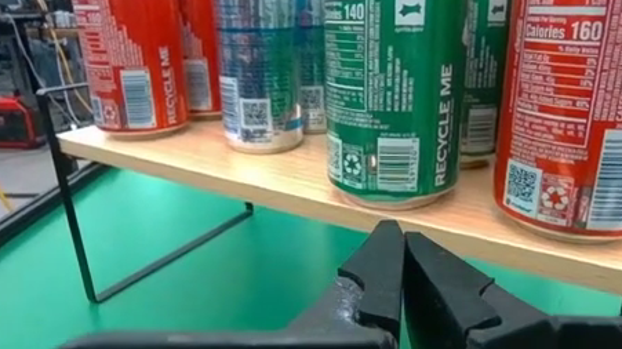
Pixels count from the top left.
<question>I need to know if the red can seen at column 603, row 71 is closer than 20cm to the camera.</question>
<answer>yes</answer>
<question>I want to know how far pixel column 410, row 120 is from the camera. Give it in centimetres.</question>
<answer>18.8cm</answer>
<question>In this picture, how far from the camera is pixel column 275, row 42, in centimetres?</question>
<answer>27.9cm</answer>
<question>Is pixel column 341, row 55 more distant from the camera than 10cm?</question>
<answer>yes</answer>
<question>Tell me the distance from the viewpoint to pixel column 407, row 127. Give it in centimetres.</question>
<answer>18.9cm</answer>
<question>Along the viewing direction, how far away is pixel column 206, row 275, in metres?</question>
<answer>0.448m</answer>
